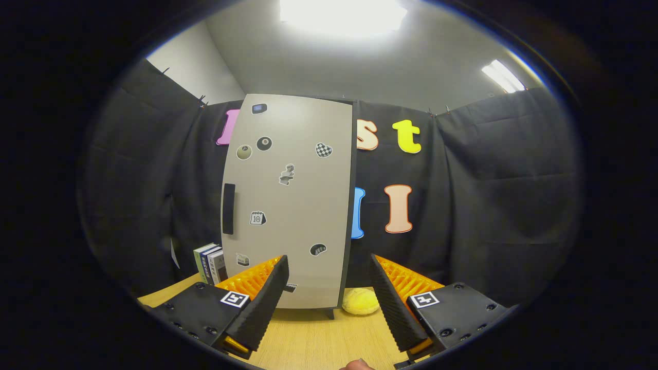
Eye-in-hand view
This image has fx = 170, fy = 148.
depth from camera for the yellow shoe seen at (x=362, y=301)
a) 21 inches
b) 10 inches
-> a
From the camera's point of view, how much farther is pixel (x=371, y=198) than pixel (x=234, y=298)?
a) 34 inches
b) 65 inches
c) 18 inches
d) 124 inches
-> a
From the camera's point of view, which is nearer: pixel (x=439, y=204) or pixel (x=356, y=313)?
a) pixel (x=356, y=313)
b) pixel (x=439, y=204)
-> a
From the camera, how far is pixel (x=328, y=314)?
a) 28 inches
b) 19 inches
c) 13 inches
d) 41 inches
-> b
From where this photo was taken, how far away is pixel (x=373, y=106)?
a) 41 inches
b) 11 inches
c) 21 inches
-> a
Pixel (x=361, y=125) is less than 63 inches from camera, true?
a) Yes
b) No
-> a
